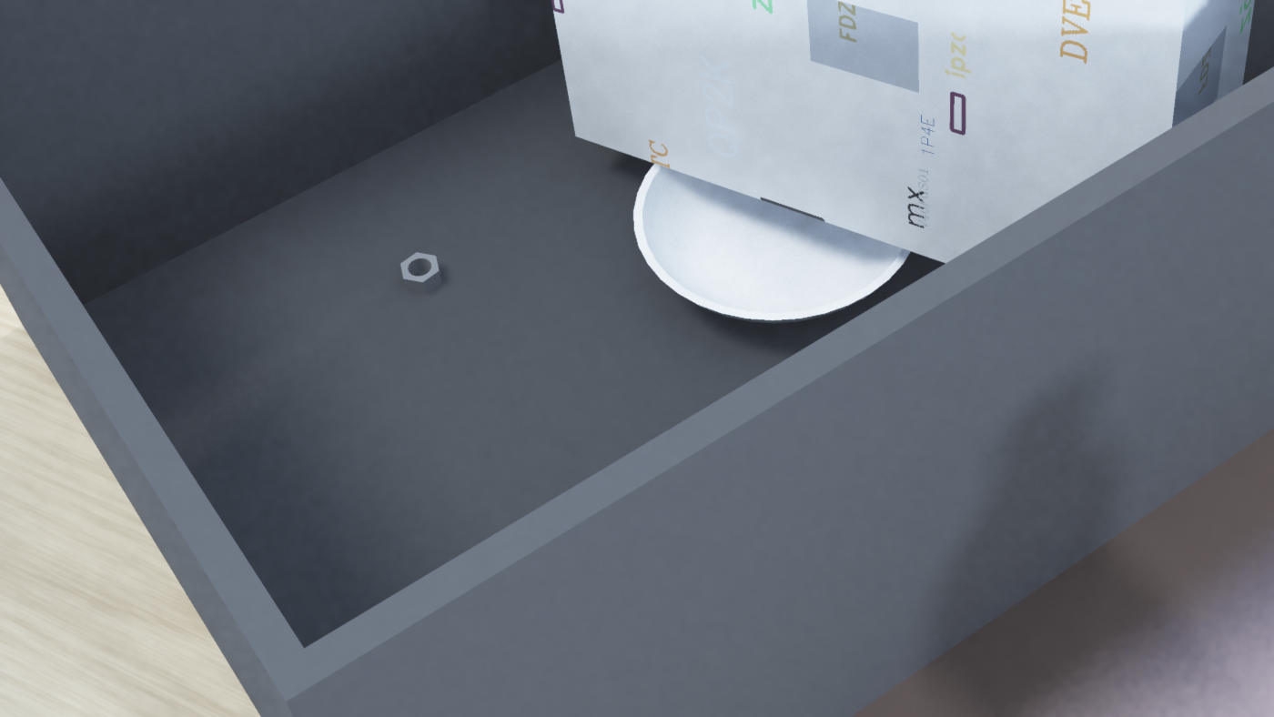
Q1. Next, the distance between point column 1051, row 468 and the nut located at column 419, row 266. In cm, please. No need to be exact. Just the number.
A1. 25

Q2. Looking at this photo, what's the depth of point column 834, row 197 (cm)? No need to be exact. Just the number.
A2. 59

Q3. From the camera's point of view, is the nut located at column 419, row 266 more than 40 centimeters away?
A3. Yes

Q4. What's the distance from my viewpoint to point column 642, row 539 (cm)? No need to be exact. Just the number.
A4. 39

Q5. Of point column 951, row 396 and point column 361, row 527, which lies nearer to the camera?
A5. point column 951, row 396

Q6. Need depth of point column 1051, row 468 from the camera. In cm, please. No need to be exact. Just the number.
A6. 49

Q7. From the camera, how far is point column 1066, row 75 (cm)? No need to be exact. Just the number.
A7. 50

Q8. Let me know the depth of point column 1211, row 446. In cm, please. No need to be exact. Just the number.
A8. 55

